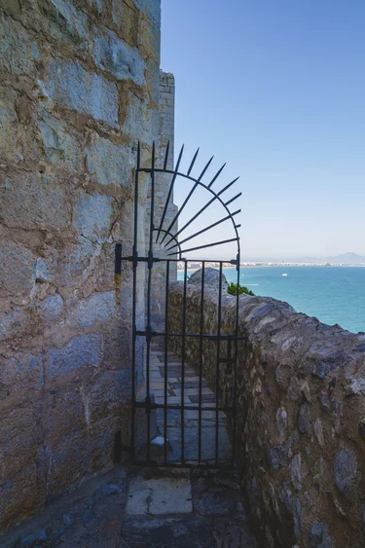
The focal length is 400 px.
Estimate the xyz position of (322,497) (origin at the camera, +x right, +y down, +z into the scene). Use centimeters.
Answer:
(50, 79, 139)

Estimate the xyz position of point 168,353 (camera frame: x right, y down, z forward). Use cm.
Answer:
(-24, 142, 703)

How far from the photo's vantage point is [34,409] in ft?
7.34

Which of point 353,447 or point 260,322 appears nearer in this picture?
point 353,447

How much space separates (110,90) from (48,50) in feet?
1.63

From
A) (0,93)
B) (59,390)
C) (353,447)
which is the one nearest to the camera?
(353,447)

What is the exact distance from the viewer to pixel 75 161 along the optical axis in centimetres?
242

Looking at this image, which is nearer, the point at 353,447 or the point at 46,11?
the point at 353,447

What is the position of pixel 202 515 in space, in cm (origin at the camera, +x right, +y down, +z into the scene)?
(12, 146, 239)

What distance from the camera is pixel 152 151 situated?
289 centimetres

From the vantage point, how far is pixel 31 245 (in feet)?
7.18

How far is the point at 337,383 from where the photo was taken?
1372 mm

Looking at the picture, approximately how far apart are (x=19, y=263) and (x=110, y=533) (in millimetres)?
1570

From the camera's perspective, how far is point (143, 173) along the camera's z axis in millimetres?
2917

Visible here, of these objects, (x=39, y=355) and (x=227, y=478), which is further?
(x=227, y=478)

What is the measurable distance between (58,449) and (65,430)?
11cm

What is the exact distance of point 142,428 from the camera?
3080 mm

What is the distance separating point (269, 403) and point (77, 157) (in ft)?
5.96

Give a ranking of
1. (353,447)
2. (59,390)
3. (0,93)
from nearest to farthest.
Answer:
(353,447)
(0,93)
(59,390)

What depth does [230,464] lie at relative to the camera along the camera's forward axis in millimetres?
2828

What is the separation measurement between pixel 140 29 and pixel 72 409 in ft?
8.70

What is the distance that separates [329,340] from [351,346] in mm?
178

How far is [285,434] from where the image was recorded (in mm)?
1807
